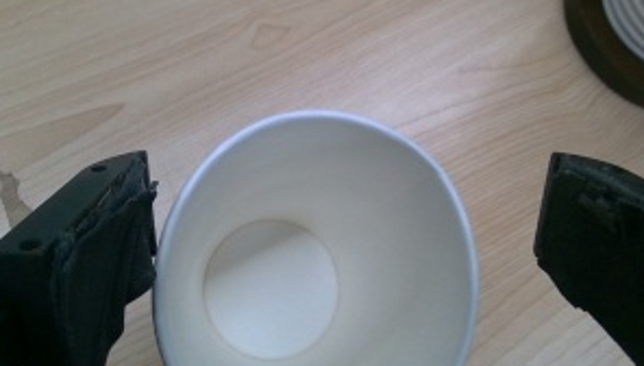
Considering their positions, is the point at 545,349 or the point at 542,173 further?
the point at 542,173

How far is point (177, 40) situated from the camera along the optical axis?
207 mm

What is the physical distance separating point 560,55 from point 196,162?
19.5cm

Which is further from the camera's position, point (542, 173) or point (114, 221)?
point (542, 173)

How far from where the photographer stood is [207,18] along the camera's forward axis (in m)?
0.21

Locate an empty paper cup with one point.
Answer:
(316, 273)

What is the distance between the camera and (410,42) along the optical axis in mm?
233

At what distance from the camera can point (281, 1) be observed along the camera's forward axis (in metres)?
0.22

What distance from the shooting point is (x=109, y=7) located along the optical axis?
20.4cm

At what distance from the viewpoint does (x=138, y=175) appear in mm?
89

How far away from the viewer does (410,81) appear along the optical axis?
0.23 metres

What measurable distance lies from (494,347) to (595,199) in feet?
0.45

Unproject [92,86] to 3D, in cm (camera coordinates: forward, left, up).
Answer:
(19.3, 9.7, 4.1)

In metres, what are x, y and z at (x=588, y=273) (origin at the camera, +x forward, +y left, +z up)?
(0.087, -0.047, -0.016)

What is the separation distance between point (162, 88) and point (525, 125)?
17.2 cm

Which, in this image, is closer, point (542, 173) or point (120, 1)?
point (120, 1)

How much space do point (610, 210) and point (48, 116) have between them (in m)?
0.19

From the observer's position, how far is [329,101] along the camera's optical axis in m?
0.21
